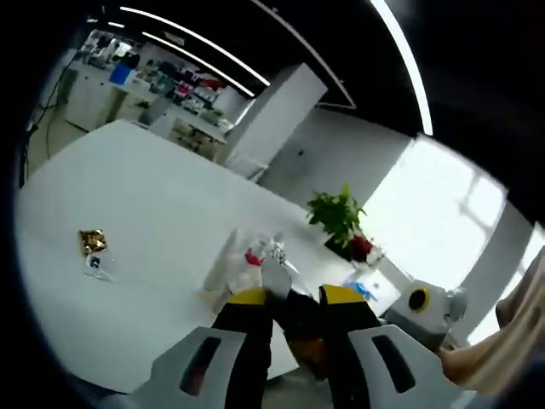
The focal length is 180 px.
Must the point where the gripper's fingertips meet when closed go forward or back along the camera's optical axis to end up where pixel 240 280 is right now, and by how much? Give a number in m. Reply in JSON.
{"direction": "forward", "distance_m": 0.150}

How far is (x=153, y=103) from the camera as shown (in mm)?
1316

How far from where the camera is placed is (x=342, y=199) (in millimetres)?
1073

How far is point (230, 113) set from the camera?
15.586ft

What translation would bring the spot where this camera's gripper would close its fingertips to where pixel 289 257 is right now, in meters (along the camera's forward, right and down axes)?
(0.585, -0.004, 0.141)

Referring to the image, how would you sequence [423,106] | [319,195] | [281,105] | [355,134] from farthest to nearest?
[355,134] > [281,105] > [423,106] > [319,195]

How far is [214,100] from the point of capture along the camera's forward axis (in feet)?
14.629

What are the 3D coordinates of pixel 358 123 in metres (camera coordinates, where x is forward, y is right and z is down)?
(2.753, 1.179, -1.505)

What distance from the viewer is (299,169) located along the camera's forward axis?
324.2 cm

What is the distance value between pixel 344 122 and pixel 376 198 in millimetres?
1597

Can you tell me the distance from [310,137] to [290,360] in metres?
3.487

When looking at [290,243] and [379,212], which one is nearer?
[290,243]

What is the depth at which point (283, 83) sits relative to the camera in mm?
2254

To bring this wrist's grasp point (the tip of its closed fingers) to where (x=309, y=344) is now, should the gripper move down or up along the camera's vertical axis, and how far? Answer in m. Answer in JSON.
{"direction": "down", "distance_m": 0.046}

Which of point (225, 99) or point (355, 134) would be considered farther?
point (225, 99)

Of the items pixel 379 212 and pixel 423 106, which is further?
pixel 379 212

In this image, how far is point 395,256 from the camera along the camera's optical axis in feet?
6.315

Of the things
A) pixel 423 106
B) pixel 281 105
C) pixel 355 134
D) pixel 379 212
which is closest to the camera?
pixel 423 106

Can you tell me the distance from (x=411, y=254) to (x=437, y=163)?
4.229ft

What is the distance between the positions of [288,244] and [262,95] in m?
2.687

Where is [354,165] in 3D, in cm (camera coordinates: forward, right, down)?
(261.1, 98.7, -68.3)

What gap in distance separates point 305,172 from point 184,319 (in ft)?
10.035

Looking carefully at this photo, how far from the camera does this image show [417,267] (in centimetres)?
169.9

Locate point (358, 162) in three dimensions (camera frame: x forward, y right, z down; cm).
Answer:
(258.6, 103.9, -73.5)

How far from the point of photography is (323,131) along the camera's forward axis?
3.165m

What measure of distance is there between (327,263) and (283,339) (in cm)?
62.8

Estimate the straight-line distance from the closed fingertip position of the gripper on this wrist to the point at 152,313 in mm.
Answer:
265
